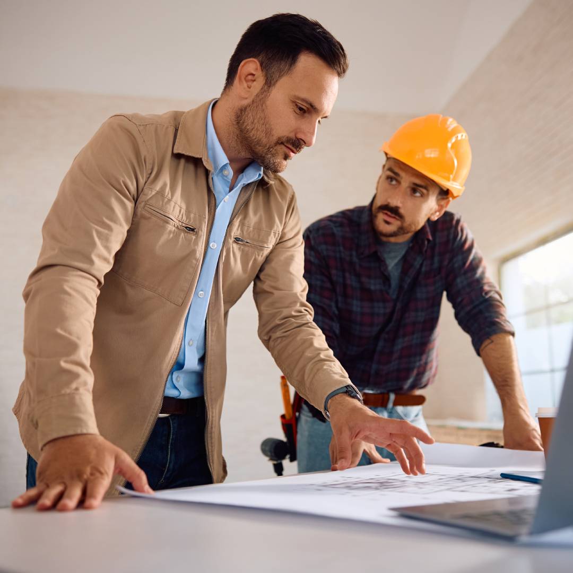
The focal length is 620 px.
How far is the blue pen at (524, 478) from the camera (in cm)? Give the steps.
Edges: (501, 477), (543, 477)
True size parallel to the image plane ≈ 6.4 cm
Apparent size = 543 - 501 = 42 px
Distance from the camera = focal length · true size / apparent size = 620 · 6.4 / 42 = 94.5 cm
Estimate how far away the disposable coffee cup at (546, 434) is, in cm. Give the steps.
Edges: (553, 408), (544, 456)
True size parallel to the image plane ≈ 9.1 cm
Apparent size = √((553 - 544)² + (456 - 408)²) = 49 px
Distance from the camera = focal length · true size / apparent size = 620 · 9.1 / 49 = 115.1 cm
